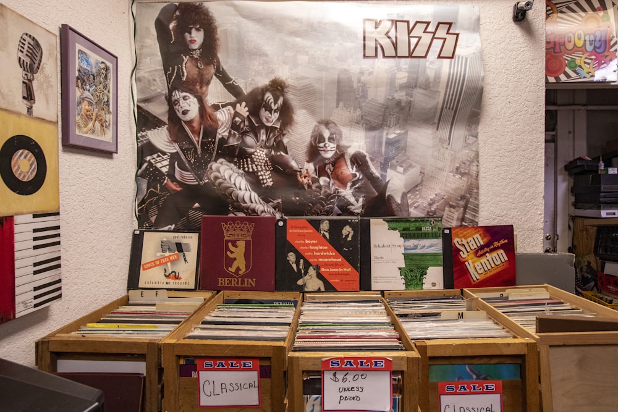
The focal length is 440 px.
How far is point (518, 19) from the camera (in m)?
1.88
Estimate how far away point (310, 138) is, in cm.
189.6
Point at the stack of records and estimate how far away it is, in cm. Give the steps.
Pixel: (143, 318)
Edge pixels: (73, 333), (203, 301)
Span in the image = √((203 - 73)² + (333 - 301)²) = 134 px
Real span ≈ 45.9 cm
Distance from the camera = focal length × real span / span in the image = 440 × 45.9 / 134 = 150.7 cm
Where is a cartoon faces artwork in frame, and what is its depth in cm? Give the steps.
Pixel: (89, 93)
Edge pixels: (74, 29), (99, 150)
Span in the image = √((99 - 74)² + (150 - 29)²) = 124 px
Real span ≈ 43.5 cm
Distance from the camera = focal length × real span / span in the image = 440 × 43.5 / 124 = 154.4 cm
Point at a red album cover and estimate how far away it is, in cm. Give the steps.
Pixel: (318, 254)
Edge pixels: (277, 256), (359, 252)
Span in the image = √((359 - 277)² + (256 - 252)²) = 82 px
Real span ≈ 33.0 cm
Distance from the camera = focal length × real span / span in the image = 440 × 33.0 / 82 = 177.1 cm
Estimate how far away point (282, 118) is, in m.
1.90
